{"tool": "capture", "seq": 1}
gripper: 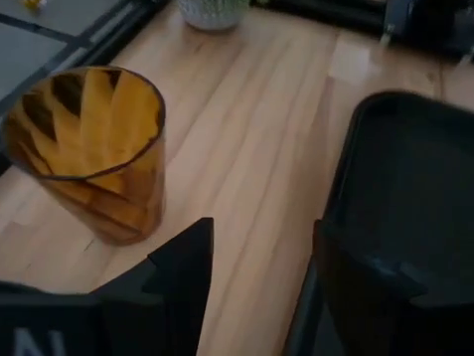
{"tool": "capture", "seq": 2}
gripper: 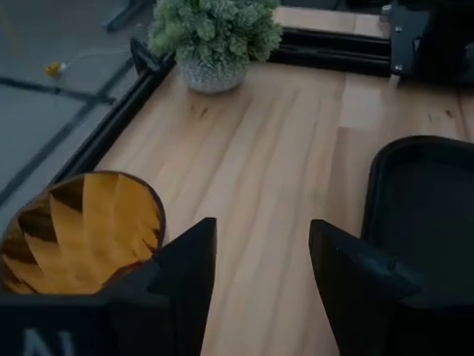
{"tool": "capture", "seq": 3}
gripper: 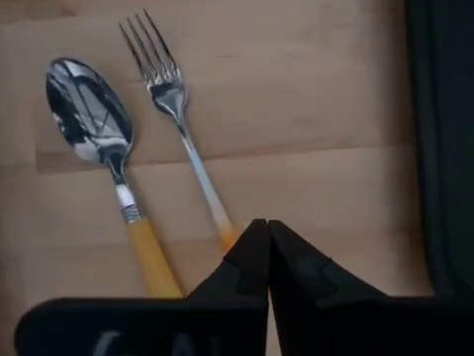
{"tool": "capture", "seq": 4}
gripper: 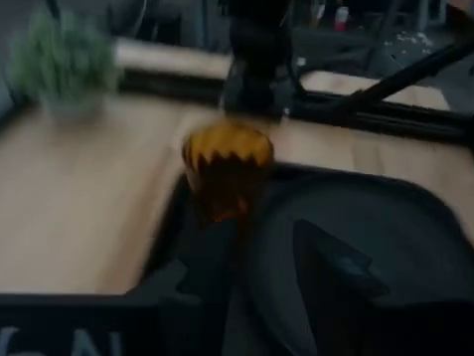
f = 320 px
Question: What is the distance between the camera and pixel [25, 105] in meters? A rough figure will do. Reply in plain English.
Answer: The picture puts pixel [25, 105] at a depth of 0.51 metres.

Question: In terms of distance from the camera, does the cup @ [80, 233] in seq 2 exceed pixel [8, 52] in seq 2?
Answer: nope

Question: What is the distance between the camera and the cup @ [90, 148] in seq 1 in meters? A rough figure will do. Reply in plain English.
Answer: The camera's distance to the cup @ [90, 148] in seq 1 comes out to 0.23 metres.

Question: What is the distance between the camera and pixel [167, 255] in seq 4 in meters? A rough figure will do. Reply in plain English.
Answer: Relative to the camera, pixel [167, 255] in seq 4 sits at a depth of 0.35 metres.

